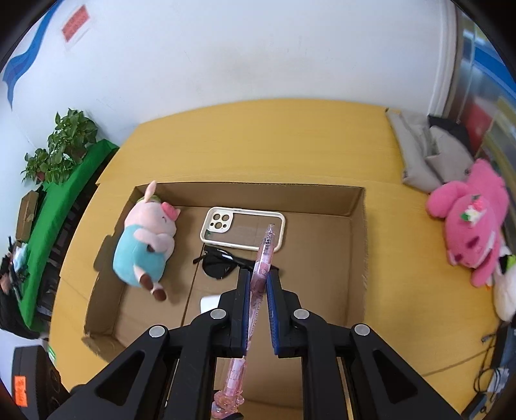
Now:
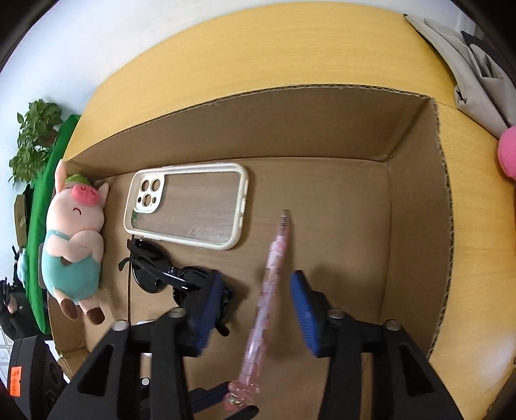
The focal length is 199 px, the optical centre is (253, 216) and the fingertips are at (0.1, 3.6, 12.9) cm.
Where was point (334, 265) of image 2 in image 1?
[324, 272]
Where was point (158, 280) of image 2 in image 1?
[226, 271]
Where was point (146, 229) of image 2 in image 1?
[219, 241]
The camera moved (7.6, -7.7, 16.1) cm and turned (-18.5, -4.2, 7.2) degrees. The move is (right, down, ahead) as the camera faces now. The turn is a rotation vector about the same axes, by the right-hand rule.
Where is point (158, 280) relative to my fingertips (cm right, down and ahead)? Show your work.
Same point in image 1: (226, 271)
Lens distortion: too large to triangulate
Depth ≈ 17.2 cm
Right of the camera ≈ -9.3 cm
Down from the camera ≈ 6.3 cm
Offset = (right, down, depth) − fingertips = (-9.3, 6.3, 17.2) − (0.1, 3.6, 12.9) = (-9.4, 2.7, 4.3) cm
If I closed now, would that point be between the fingertips? no
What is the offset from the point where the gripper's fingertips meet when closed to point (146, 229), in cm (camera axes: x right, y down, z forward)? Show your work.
Same point in image 1: (219, 241)
Lens distortion: too large to triangulate
Depth ≈ 19.9 cm
Right of the camera ≈ -12.0 cm
Down from the camera ≈ 1.4 cm
Offset = (right, down, depth) − fingertips = (-12.0, 1.4, 19.9) − (0.1, 3.6, 12.9) = (-12.1, -2.2, 7.0) cm
If I closed now, would that point be between the fingertips? no
